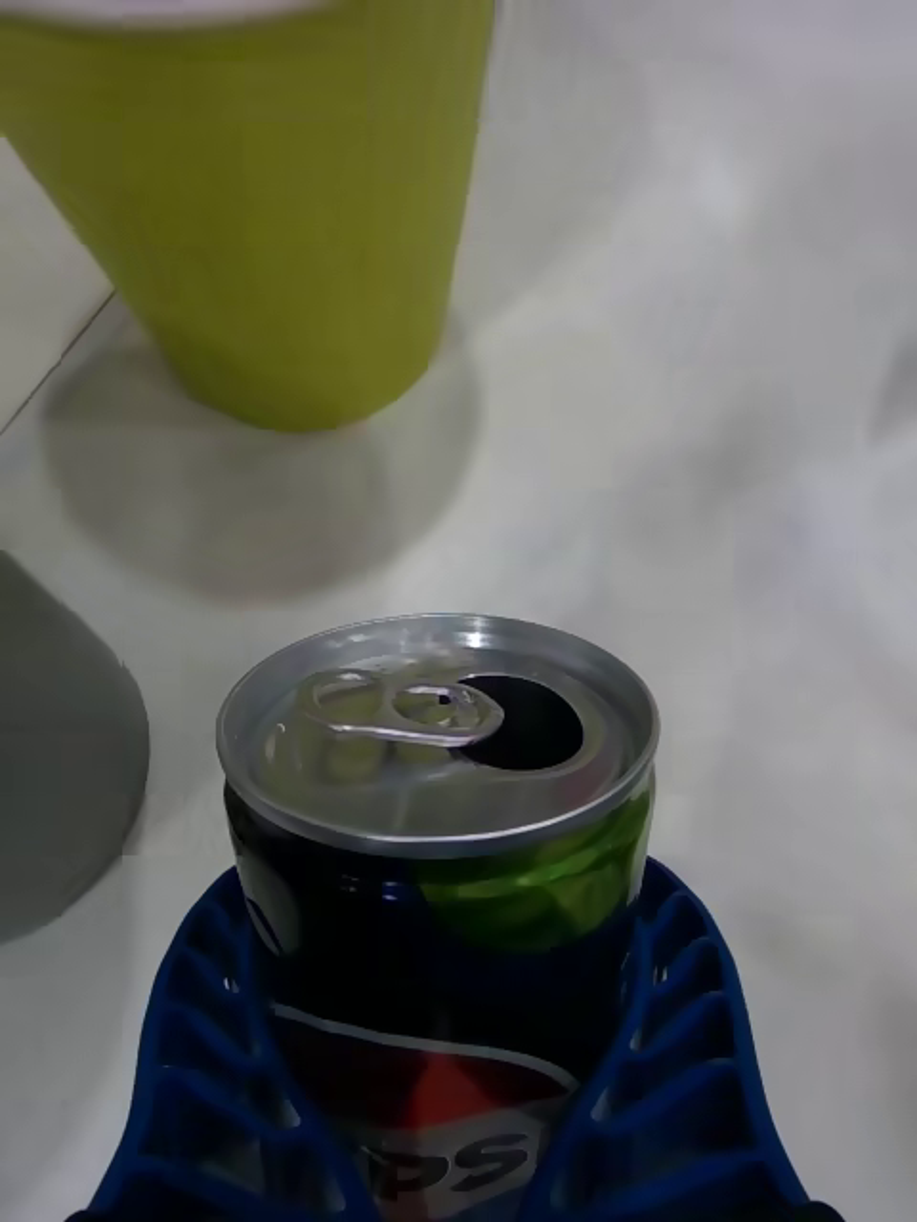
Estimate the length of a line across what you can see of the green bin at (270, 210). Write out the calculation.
True span ≈ 15.3 cm
Edges: (63, 215), (463, 215)
Span in pixels = 463 − 63 = 400 px
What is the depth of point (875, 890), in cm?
33.8
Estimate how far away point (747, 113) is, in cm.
46.5
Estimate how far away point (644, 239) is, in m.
0.436
